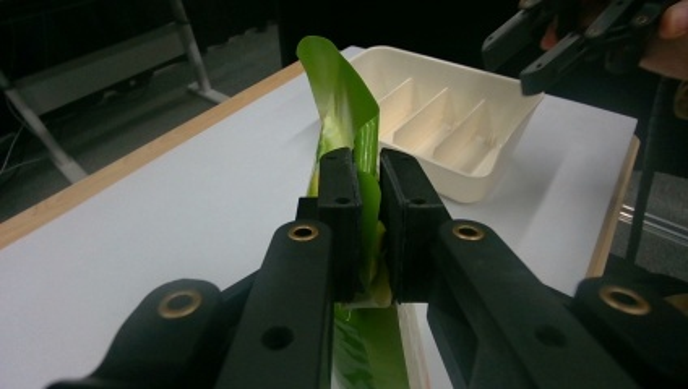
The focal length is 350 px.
1. If I'm looking through this camera, how far away is the surface at (23, 93), in centimeters?
Maybe 134.3 centimeters.
2. If I'm looking through this camera, how far away is the surface at (117, 245), in centimeters?
Maybe 37.2 centimeters.
3. If I'm looking through this camera, how far away is the surface at (2, 148), in centimeters?
Maybe 154.1 centimeters.
4. If I'm looking through this camera, how far away is the surface at (190, 290), in centimeters?
Maybe 6.4 centimeters.
5. If I'm looking through this camera, how far away is the surface at (339, 295), in centimeters?
Maybe 8.9 centimeters.
6. If I'm looking through this camera, how far away is the surface at (176, 292), in centimeters?
Maybe 6.3 centimeters.
